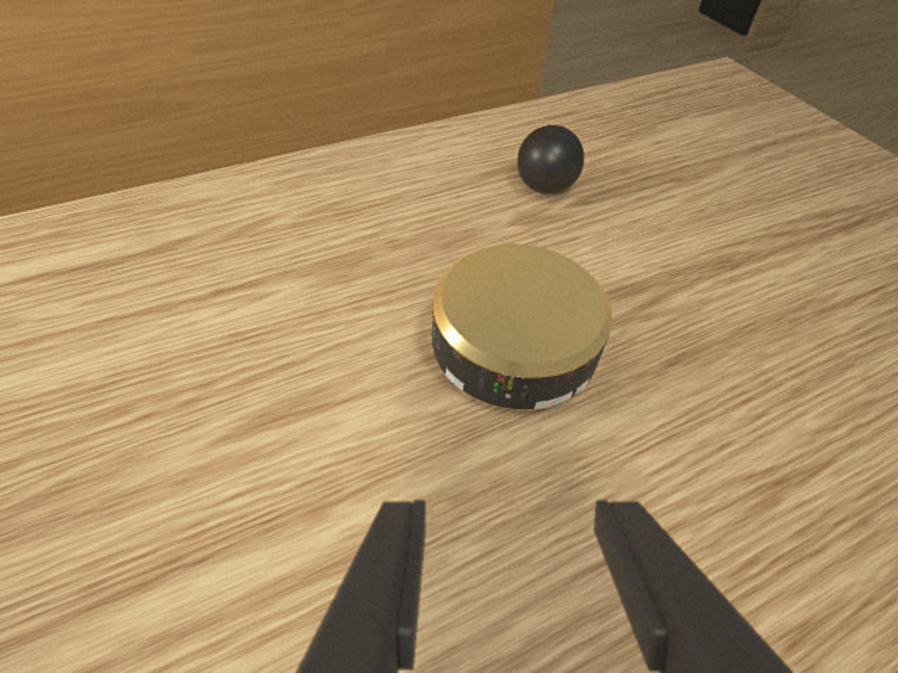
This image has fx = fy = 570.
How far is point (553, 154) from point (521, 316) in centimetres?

13.6 centimetres

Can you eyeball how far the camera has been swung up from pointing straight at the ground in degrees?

40 deg

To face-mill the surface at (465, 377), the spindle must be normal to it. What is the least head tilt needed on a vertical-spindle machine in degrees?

90 deg

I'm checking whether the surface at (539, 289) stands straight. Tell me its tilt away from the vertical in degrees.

90 deg

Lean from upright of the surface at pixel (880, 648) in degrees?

90 deg

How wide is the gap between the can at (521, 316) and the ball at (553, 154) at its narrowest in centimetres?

7.6 centimetres

